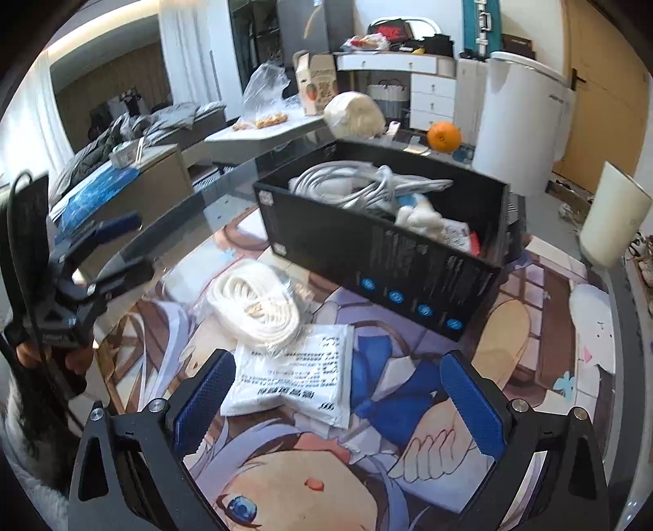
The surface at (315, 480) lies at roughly 10.6 cm from the camera.
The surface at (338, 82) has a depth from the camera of 170.6 cm.
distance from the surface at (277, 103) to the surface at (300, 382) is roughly 129.2 cm
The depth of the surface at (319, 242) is 17.1 cm.
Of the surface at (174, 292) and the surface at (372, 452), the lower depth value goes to the surface at (372, 452).
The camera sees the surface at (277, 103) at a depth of 97.7 cm.
